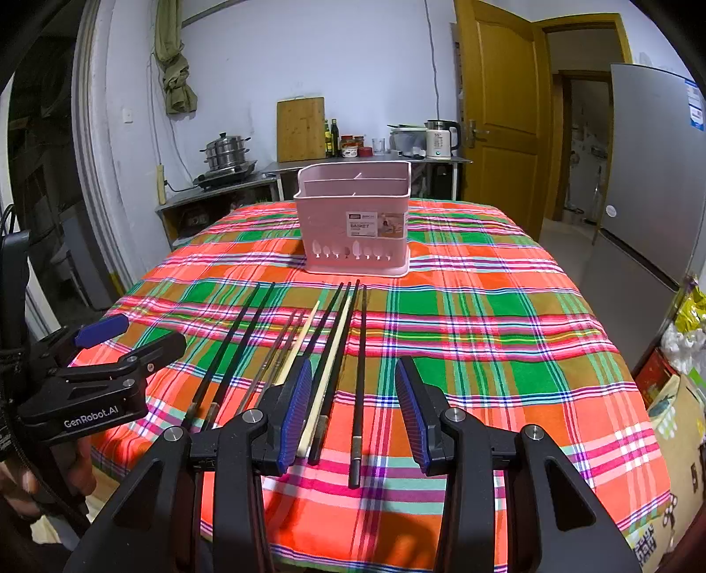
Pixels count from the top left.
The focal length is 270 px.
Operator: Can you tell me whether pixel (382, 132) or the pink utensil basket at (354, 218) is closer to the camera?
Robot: The pink utensil basket at (354, 218).
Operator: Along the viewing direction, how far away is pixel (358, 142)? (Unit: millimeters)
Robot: 1601 millimeters.
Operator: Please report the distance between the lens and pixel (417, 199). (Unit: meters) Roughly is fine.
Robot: 0.68 meters.
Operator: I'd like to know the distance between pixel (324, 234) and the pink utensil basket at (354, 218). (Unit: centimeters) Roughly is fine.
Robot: 5 centimeters.
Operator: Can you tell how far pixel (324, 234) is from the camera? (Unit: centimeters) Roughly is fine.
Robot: 35 centimeters.
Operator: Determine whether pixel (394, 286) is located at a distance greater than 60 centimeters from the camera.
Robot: No.
